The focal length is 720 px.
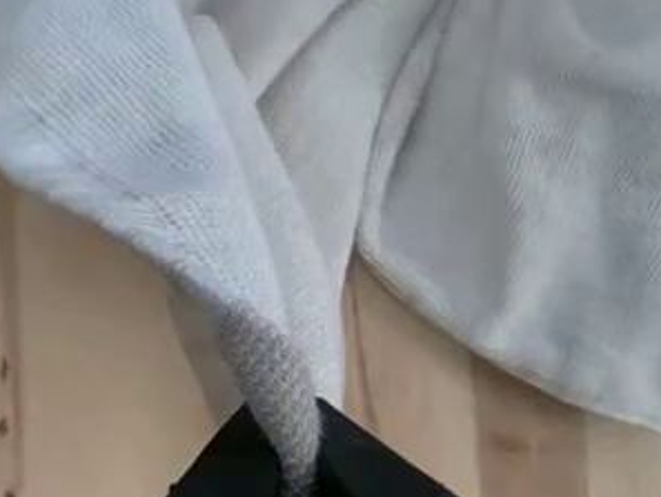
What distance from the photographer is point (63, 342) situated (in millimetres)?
257

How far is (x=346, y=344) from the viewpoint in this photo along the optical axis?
0.280 m

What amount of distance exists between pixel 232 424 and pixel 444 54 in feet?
0.697

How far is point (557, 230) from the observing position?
0.264m

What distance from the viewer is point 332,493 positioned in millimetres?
77

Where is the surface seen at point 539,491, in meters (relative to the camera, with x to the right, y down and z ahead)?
(0.081, 0.096, 0.292)

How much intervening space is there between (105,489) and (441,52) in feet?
0.663

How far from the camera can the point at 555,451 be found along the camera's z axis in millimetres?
295

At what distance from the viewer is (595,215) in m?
0.264

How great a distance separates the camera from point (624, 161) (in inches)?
10.27

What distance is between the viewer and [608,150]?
0.857 feet

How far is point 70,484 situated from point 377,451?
205 millimetres

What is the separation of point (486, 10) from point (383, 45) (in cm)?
3.7

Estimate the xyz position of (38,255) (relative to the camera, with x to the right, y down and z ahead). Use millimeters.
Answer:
(-109, 2, 258)

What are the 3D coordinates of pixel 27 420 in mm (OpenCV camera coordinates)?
(-112, 63, 250)

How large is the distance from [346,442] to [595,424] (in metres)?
0.242

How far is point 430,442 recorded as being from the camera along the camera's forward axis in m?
0.285

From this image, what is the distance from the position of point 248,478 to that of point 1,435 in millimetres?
212
